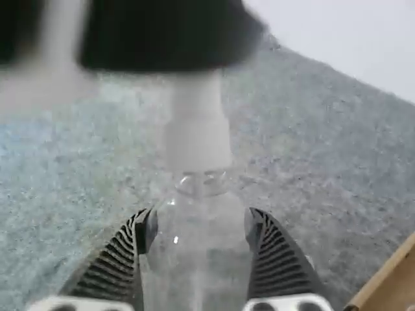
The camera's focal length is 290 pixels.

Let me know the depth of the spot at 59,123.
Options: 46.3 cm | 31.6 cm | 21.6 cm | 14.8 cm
31.6 cm
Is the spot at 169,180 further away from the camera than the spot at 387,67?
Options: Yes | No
No
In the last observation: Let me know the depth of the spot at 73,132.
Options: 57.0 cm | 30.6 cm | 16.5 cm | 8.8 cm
30.6 cm
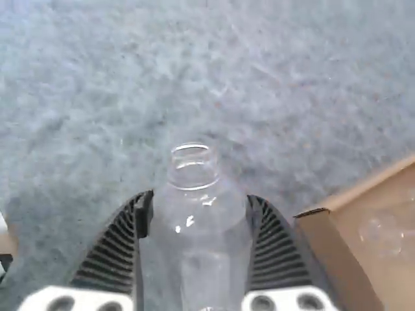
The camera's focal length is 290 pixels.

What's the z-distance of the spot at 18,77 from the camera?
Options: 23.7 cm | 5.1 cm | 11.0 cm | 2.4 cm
23.7 cm
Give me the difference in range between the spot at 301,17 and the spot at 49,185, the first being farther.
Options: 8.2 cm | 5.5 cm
8.2 cm
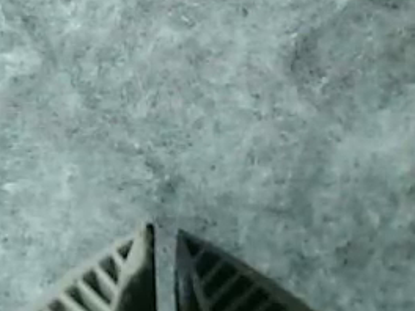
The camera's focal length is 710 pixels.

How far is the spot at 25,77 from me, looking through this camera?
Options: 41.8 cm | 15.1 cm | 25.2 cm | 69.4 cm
15.1 cm
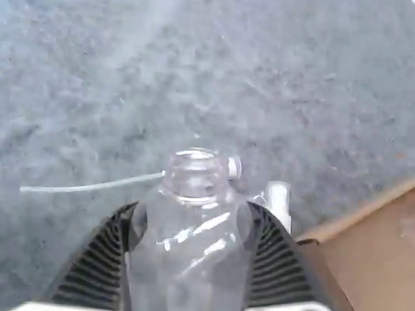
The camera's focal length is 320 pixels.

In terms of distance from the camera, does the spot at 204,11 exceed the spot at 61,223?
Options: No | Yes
Yes
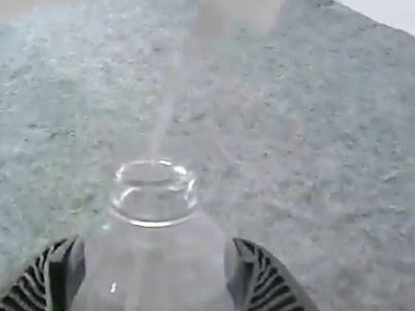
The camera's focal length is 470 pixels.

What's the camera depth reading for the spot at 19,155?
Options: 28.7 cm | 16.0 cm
28.7 cm
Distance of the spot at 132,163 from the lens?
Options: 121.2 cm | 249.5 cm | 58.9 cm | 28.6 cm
28.6 cm
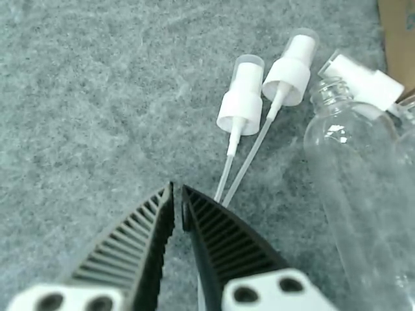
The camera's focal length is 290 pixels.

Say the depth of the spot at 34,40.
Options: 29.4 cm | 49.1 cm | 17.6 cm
17.6 cm
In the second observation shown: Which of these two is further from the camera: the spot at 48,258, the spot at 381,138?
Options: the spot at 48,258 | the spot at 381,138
the spot at 381,138
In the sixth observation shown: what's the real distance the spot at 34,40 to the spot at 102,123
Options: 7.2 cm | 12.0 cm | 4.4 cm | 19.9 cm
7.2 cm
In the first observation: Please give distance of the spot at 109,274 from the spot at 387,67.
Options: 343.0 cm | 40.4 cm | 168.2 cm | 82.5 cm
40.4 cm
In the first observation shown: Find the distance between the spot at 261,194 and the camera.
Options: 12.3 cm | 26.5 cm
26.5 cm
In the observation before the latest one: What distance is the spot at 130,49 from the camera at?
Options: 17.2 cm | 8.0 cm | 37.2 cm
37.2 cm
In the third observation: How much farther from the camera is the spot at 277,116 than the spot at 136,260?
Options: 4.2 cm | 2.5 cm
2.5 cm
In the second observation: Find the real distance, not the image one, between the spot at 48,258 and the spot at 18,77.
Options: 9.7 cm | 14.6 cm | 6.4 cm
14.6 cm
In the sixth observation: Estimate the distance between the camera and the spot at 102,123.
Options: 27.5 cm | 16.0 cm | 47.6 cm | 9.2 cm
16.0 cm
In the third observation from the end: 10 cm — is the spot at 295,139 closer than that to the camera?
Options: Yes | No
No
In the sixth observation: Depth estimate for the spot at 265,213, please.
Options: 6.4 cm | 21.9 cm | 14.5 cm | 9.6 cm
14.5 cm
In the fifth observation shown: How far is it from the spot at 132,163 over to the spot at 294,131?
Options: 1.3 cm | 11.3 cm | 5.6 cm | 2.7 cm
11.3 cm
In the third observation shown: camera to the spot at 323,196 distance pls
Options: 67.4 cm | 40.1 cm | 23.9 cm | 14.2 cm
14.2 cm
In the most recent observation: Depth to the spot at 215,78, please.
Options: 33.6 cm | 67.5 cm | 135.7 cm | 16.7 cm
16.7 cm
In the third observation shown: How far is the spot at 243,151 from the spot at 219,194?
1.0 cm
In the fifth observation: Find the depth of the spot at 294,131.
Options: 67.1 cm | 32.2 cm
32.2 cm
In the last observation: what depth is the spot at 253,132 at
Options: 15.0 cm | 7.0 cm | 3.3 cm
15.0 cm
